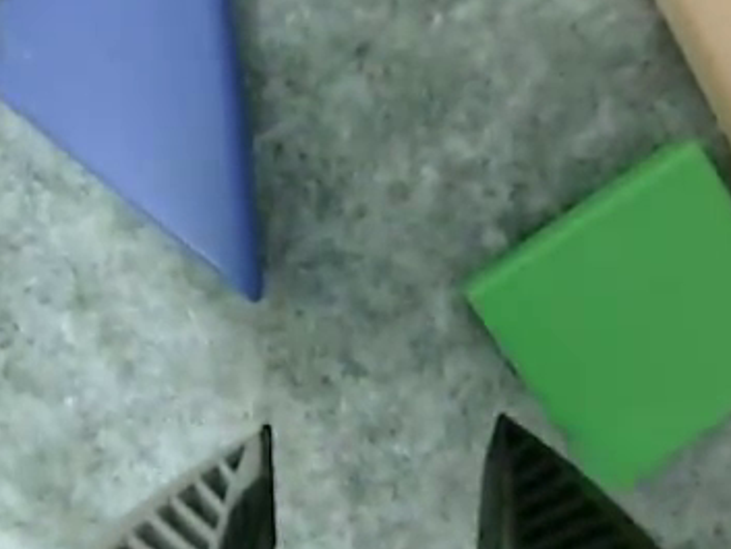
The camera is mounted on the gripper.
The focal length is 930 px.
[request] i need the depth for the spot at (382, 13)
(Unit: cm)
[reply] Close to 12.8 centimetres.
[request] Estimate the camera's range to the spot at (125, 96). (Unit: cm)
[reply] The depth is 12.1 centimetres.
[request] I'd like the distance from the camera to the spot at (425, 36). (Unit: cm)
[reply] Depth: 12.8 centimetres.
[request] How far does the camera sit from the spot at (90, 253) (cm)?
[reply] Around 13.5 centimetres.
